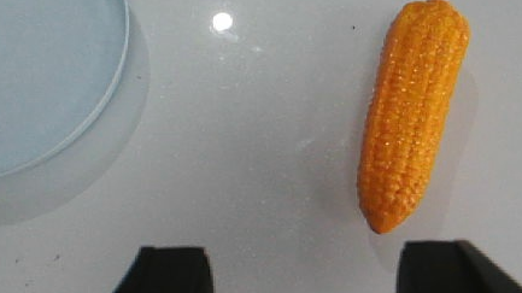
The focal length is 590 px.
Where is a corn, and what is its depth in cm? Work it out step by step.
Location: (428, 37)
Endpoints: (370, 105), (443, 126)
Size in the image = sqrt((443 - 370)^2 + (126 - 105)^2) = 76 px
True size: about 4.1 cm
Depth = focal length * true size / size in the image = 590 * 4.1 / 76 = 31.8 cm
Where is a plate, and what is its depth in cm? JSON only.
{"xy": [21, 13], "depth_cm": 40.0}
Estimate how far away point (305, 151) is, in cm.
35.3
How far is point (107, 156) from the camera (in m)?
0.360
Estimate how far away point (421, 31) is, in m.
0.328
